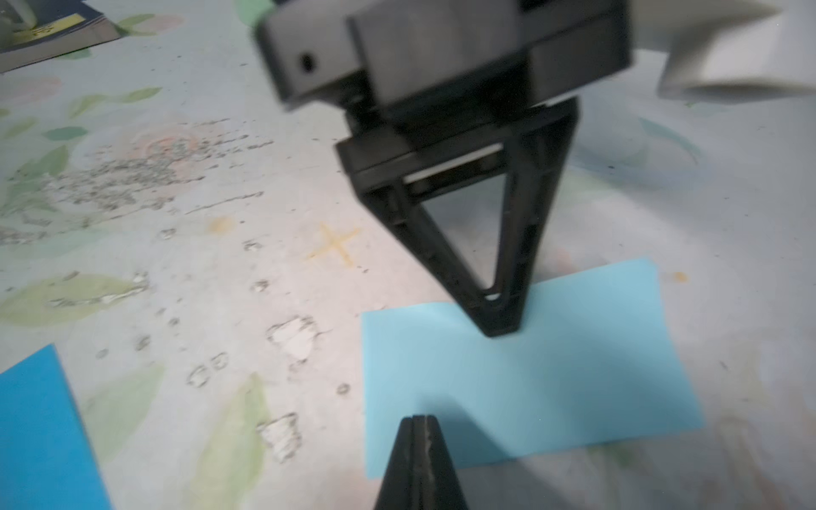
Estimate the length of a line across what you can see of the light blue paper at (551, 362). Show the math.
Real span ≈ 13.4 cm
Edges: (365, 394), (671, 343)
Span in pixels = sqrt((671 - 365)^2 + (394 - 343)^2) = 310 px
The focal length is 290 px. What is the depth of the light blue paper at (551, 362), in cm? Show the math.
Depth = focal length * real span / span in pixels = 290 * 13.4 / 310 = 12.5 cm
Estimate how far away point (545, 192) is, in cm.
8.7
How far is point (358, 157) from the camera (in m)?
0.080
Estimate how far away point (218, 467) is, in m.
0.099
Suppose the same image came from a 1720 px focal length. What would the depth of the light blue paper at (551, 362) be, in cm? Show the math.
Depth = focal length * real span / span in pixels = 1720 * 13.4 / 310 = 74.3 cm
